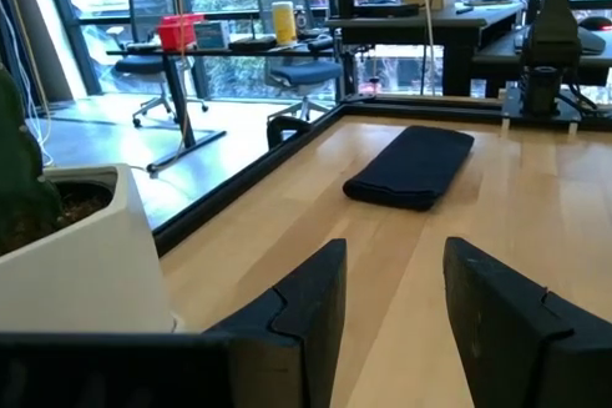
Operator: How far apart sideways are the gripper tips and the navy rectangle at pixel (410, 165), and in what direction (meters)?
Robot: Right: 0.053 m.
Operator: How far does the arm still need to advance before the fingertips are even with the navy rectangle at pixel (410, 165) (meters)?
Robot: Approximately 0.410 m.
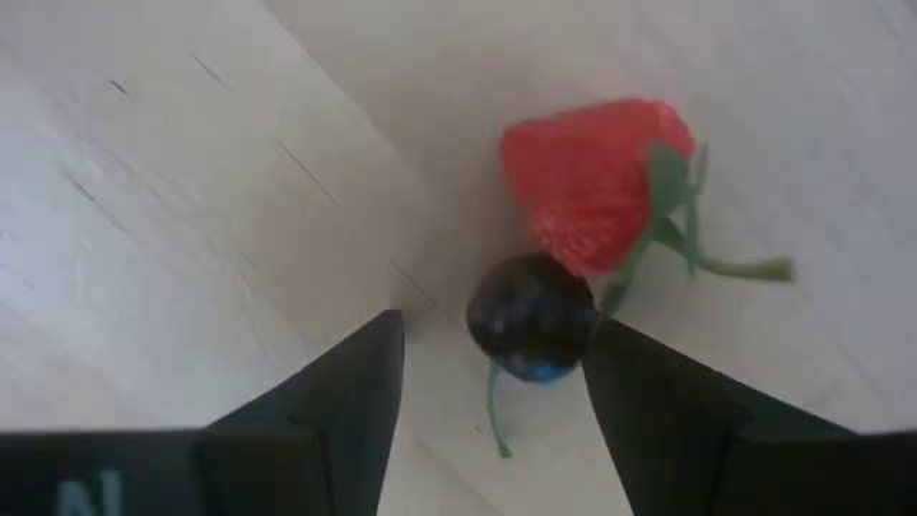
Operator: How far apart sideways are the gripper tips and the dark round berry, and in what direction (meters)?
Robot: Right: 0.004 m.
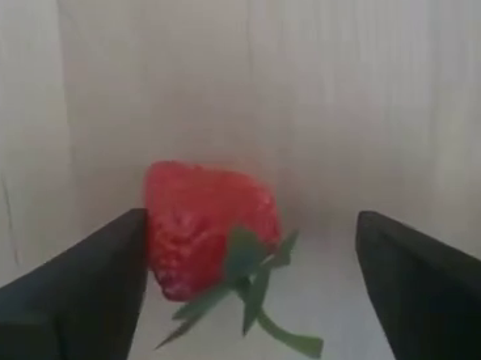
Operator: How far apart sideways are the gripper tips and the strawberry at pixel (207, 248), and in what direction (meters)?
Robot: Left: 0.011 m.
